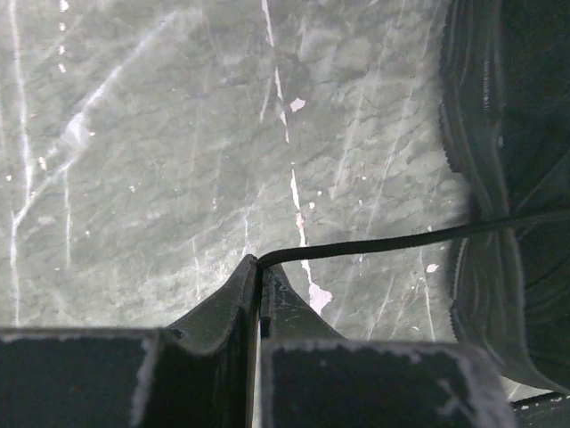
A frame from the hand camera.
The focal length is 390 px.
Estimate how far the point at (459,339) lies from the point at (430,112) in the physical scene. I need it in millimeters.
159 mm
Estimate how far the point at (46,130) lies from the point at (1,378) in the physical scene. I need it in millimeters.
211 mm
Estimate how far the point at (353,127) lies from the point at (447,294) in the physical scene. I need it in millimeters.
137 mm
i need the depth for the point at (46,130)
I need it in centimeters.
20.4 cm
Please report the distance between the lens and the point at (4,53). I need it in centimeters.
19.2 cm
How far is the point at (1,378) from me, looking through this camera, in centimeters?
3.1 cm
